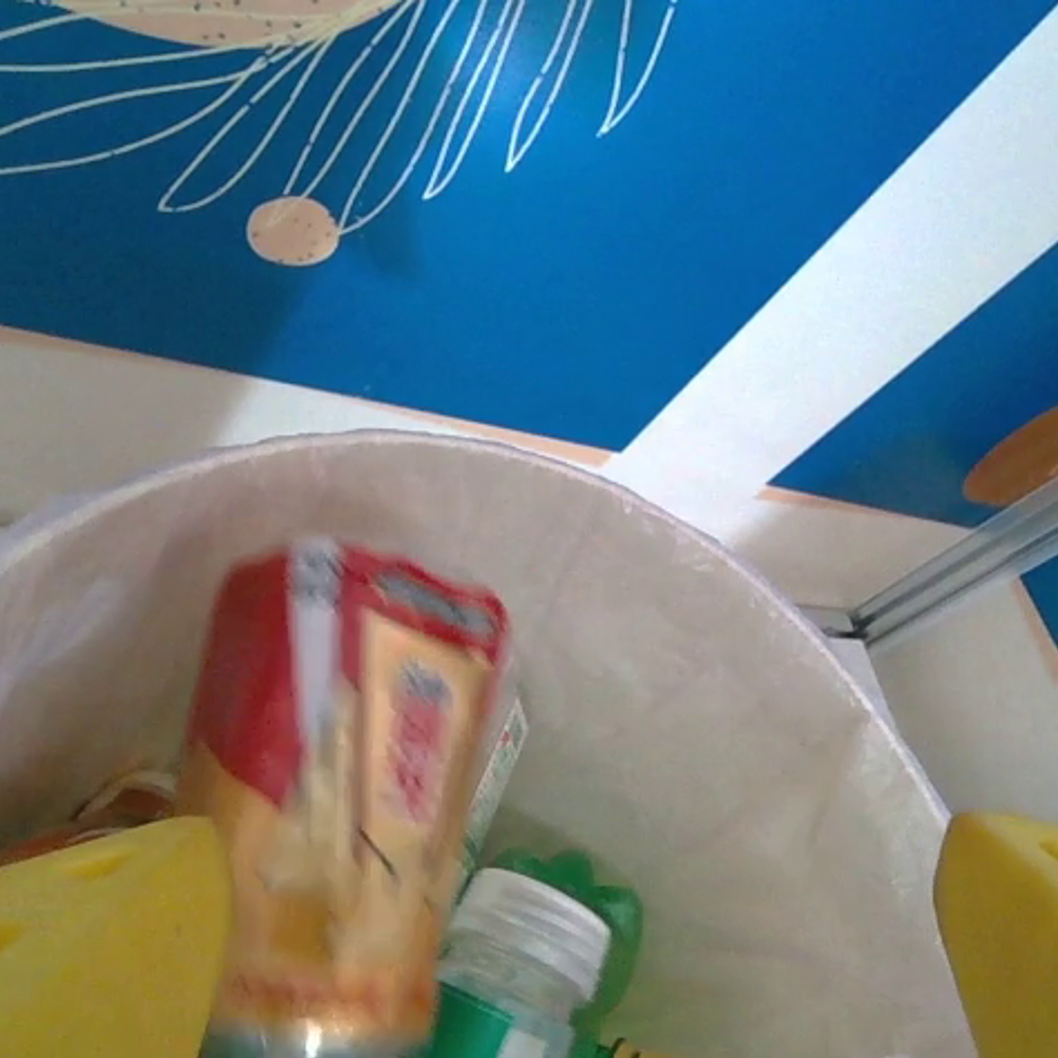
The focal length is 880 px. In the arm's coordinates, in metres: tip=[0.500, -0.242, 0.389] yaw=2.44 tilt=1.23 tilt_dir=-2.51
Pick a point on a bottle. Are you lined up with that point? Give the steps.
Bottle: pixel (525, 954)
Going straight down, the gripper lands at: (301, 1020)
Error right in the picture: about 0.061 m
Error up in the picture: about 0.027 m
Picture right, in the arm's axes = (cos(yaw), sin(yaw)) = (cos(2.44), sin(2.44)) = (-0.764, 0.645)
Picture up, in the arm's axes = (-sin(yaw), cos(yaw)) = (-0.645, -0.764)
Move = error right * picture right + error up * picture up = 0.061 * (-0.764, 0.645) + 0.027 * (-0.645, -0.764) = (-0.064, 0.019) m
Goal = tip + move = (0.500, -0.242) + (-0.064, 0.019) = (0.436, -0.223) m
Length of the move = sqrt((-0.064)^2 + 0.019^2) = 0.067 m
Lined up (within 0.02 m)? 0.067 >= 0.02, so no
